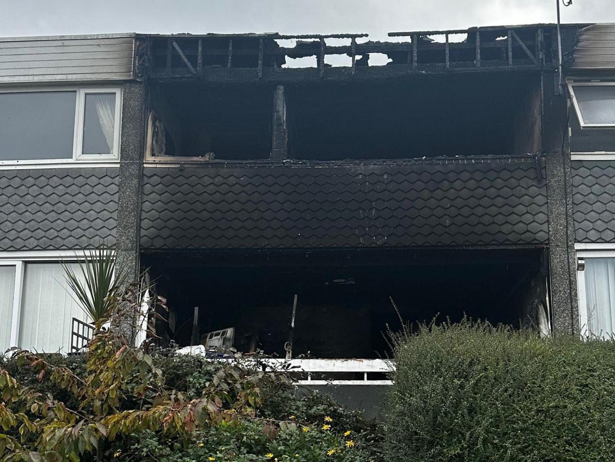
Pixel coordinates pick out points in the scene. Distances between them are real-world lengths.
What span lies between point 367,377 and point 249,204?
2654mm

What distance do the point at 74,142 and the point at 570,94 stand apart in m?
6.36

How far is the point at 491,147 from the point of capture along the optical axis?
48.4 feet

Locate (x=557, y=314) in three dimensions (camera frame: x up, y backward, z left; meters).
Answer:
(-1.01, -10.94, -3.02)

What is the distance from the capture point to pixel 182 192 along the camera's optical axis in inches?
454

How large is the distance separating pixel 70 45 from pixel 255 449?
632 cm

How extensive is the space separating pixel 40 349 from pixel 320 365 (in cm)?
366

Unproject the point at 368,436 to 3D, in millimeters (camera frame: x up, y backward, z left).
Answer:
(-1969, -8686, -581)

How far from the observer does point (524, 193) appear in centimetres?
1122

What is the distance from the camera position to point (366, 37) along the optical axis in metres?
11.6

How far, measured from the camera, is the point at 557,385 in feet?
24.2

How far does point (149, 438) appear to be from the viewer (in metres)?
8.36

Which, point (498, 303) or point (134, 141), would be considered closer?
point (134, 141)

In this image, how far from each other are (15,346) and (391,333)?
15.7 ft

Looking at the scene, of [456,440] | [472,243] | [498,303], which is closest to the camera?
[456,440]

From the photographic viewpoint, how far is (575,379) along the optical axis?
24.3 ft

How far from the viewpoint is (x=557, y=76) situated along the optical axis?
11.2 metres

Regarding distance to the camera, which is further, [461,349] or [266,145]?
[266,145]

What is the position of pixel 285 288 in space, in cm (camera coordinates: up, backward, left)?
(-95, -1501, 36)

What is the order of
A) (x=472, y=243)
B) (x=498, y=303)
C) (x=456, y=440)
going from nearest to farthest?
(x=456, y=440) → (x=472, y=243) → (x=498, y=303)

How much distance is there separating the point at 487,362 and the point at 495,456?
0.81 meters

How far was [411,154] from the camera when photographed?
15603mm

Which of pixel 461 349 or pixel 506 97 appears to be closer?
pixel 461 349
